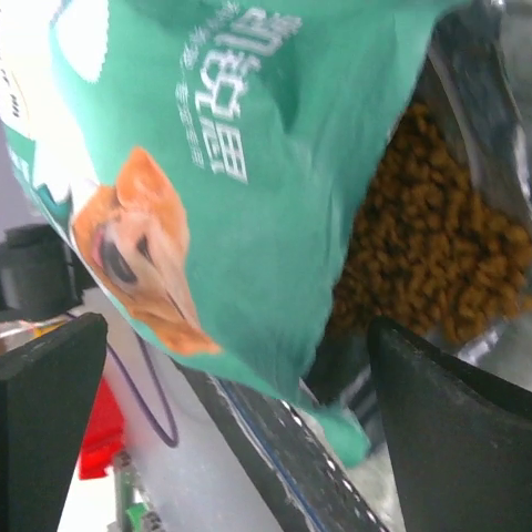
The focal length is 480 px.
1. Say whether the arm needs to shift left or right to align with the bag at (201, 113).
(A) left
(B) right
A
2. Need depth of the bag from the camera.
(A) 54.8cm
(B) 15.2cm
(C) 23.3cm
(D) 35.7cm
B
